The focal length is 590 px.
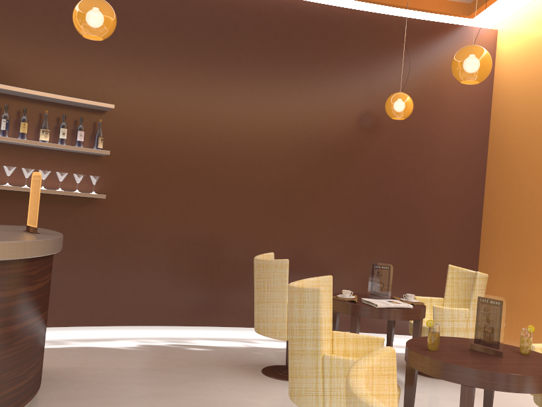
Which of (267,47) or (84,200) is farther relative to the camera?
(267,47)

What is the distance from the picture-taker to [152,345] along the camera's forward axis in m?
5.71

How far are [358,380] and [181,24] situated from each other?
17.7 ft

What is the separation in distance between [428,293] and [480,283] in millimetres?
1607

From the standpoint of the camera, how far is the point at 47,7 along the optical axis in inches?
219

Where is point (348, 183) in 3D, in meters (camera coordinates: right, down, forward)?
(0.89, -0.23, 6.70)

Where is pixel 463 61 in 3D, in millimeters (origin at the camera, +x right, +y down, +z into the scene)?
(1433, -1052, 4316)

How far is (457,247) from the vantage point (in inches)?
270

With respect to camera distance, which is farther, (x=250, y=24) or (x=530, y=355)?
(x=250, y=24)

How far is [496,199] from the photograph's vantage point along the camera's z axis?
21.6 feet

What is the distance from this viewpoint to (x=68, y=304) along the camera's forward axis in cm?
574

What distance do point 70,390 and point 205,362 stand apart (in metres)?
1.34

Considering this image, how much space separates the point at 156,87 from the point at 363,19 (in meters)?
2.52

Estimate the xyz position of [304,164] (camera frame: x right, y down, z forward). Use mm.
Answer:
(381, -436, 6600)

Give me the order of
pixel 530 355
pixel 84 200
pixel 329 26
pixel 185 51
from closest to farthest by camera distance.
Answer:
pixel 530 355 → pixel 84 200 → pixel 185 51 → pixel 329 26

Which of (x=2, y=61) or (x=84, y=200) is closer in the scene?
(x=2, y=61)

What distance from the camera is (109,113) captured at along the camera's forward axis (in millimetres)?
5879

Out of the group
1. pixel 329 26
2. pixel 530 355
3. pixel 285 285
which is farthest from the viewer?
pixel 329 26

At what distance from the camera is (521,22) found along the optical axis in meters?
6.36

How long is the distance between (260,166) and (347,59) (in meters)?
1.61

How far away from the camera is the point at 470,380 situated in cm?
296

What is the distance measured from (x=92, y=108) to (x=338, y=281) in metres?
3.25

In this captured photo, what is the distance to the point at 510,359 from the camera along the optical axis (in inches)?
128
